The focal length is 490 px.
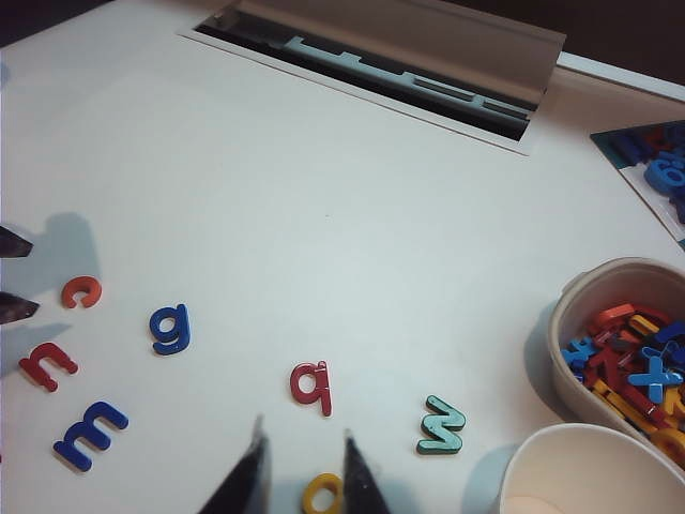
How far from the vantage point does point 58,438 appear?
269mm

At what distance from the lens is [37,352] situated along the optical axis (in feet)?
0.970

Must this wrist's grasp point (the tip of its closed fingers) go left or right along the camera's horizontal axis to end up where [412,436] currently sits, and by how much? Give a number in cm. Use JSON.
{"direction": "right", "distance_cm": 4.5}

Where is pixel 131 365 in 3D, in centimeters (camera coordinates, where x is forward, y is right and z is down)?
(29.7, -13.2, 6.7)

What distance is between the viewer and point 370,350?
307 millimetres

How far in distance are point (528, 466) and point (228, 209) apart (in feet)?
0.889

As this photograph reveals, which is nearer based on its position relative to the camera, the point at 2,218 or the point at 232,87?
the point at 2,218

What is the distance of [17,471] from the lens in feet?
0.846

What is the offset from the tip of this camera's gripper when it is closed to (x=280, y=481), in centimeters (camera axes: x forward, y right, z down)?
(16.3, -2.7, 8.2)

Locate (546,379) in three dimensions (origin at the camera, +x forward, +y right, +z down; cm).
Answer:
(29.9, 12.1, 7.6)

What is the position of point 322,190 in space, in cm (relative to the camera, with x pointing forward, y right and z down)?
(39.4, -2.1, -5.3)

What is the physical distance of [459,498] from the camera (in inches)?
10.11

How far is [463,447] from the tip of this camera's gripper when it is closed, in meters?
0.204

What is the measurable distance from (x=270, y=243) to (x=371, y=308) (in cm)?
9.2

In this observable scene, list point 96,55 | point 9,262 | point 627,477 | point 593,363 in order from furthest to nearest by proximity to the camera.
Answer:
point 96,55, point 9,262, point 593,363, point 627,477

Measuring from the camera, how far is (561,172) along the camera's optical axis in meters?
0.414

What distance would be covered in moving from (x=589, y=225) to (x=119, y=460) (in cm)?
35.6

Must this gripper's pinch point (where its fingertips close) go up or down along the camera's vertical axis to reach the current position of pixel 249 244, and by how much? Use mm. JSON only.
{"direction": "up", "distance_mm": 45}

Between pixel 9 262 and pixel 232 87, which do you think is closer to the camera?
pixel 9 262

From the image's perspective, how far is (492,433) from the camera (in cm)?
27.8

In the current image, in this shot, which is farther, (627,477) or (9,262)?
(9,262)

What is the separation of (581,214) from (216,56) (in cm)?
38.7

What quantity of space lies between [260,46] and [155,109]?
0.472ft

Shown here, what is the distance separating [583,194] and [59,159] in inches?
17.09

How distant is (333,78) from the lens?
0.494m

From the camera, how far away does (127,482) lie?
0.842 feet

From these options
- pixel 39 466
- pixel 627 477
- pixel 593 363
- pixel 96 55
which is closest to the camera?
pixel 627 477
